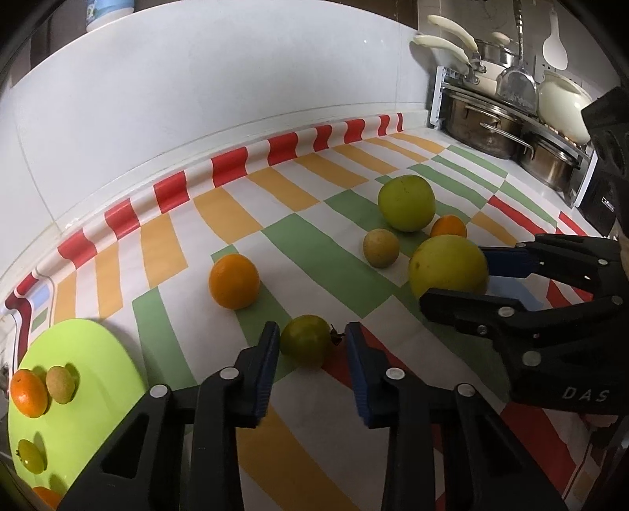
Of the small green fruit at (306, 341) and the small tan fruit at (381, 248), the one nearer the lens is the small green fruit.
From the image, the width of the small green fruit at (306, 341) is estimated at one inch.
The actual distance between the small green fruit at (306, 341) and the small tan fruit at (381, 248) is close to three inches.
